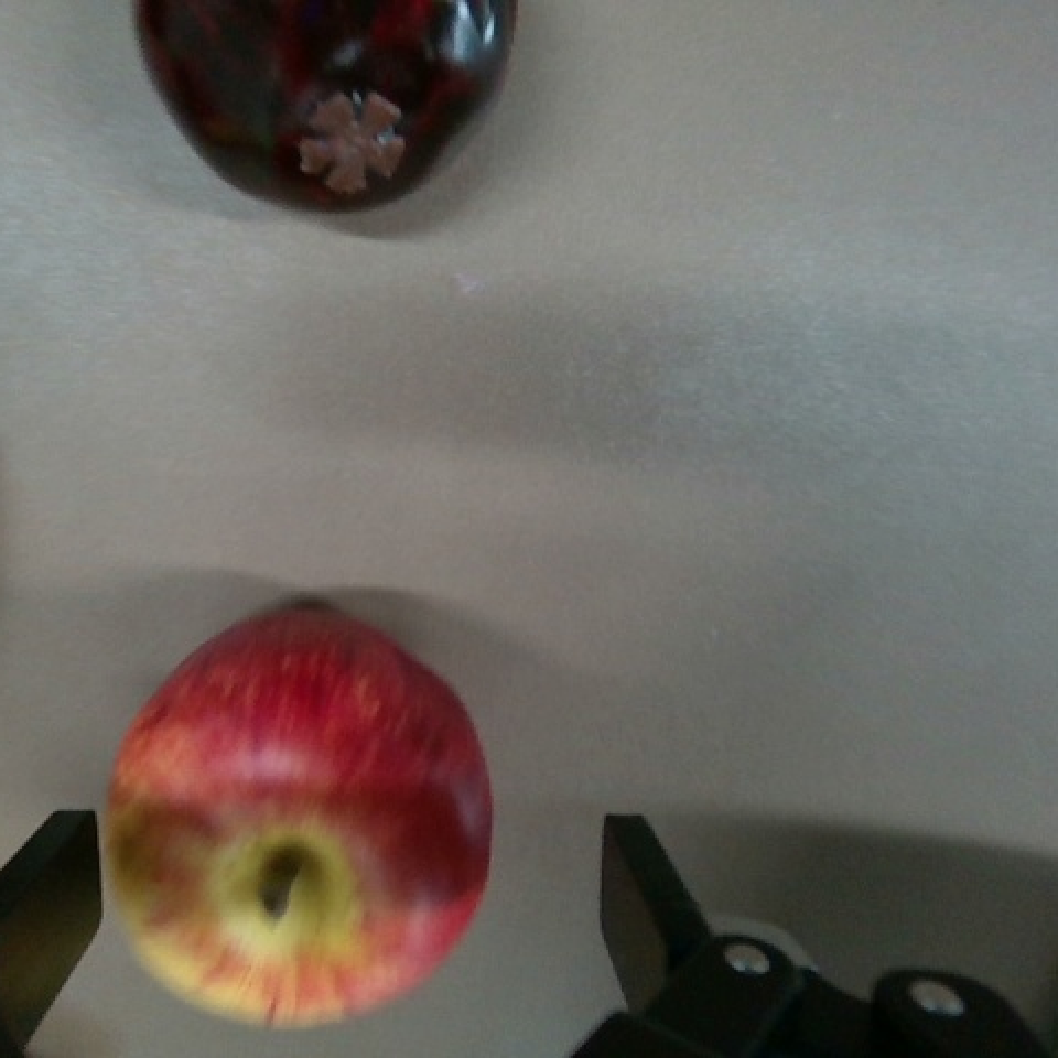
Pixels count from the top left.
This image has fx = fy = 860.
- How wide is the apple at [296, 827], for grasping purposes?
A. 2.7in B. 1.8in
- A
